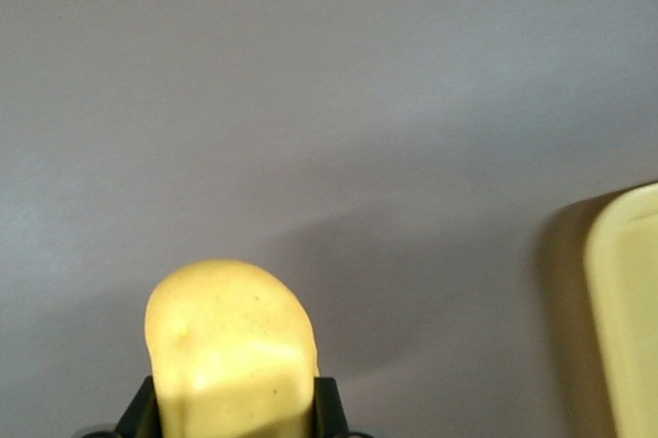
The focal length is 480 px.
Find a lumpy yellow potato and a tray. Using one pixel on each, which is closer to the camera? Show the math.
Lumpy yellow potato: pixel (230, 385), depth ≈ 13.6 cm
Tray: pixel (627, 348), depth ≈ 27.9 cm
Comparison: 13.6 < 27.9
Closer: lumpy yellow potato
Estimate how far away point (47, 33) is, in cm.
26.1
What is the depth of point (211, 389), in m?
0.135
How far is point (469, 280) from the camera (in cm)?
27.9
